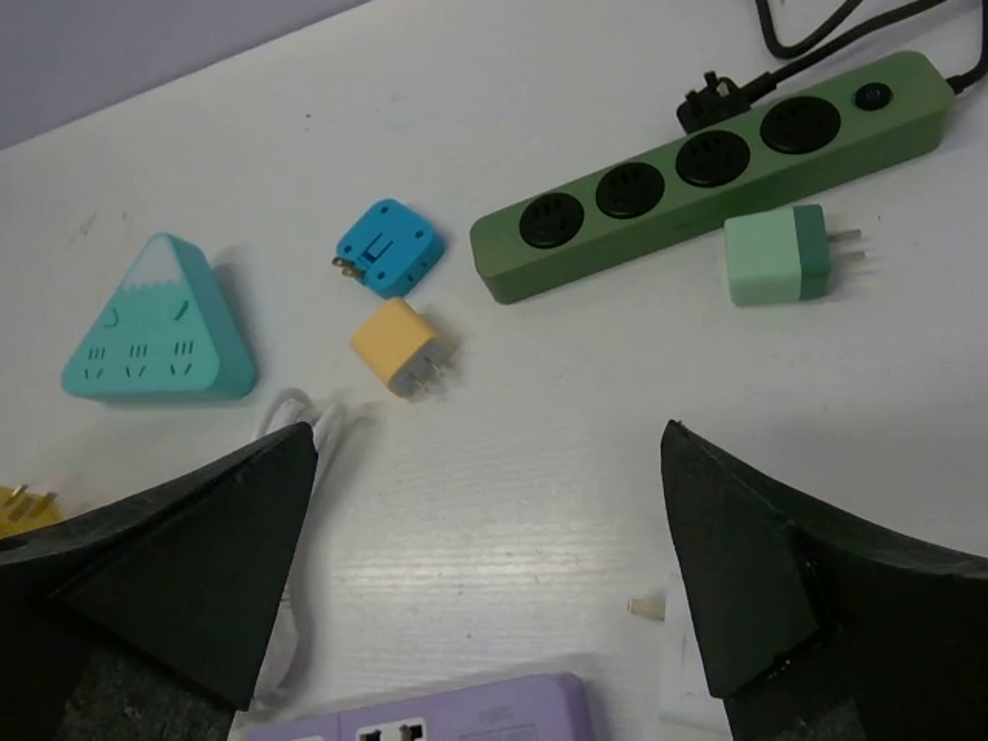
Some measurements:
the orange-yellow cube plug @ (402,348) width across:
5.0cm
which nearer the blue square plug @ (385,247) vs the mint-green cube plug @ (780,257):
the mint-green cube plug
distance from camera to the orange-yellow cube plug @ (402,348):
33.8cm
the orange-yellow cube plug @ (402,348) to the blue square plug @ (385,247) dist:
8.8cm
